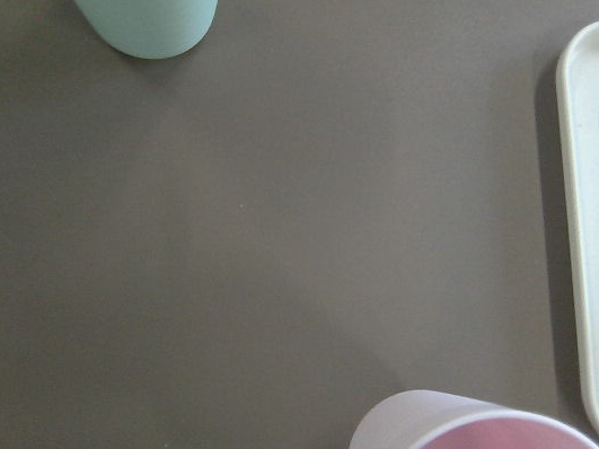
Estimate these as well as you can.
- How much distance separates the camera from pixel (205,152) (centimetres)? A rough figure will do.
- ~24 centimetres.
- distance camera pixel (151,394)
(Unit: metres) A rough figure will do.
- ~0.22 metres.
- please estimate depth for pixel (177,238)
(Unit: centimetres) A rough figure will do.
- ~23 centimetres.
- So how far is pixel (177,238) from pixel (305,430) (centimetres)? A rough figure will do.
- ~10 centimetres.
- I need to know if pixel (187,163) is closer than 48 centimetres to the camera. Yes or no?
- Yes.
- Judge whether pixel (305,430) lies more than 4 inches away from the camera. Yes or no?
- Yes.
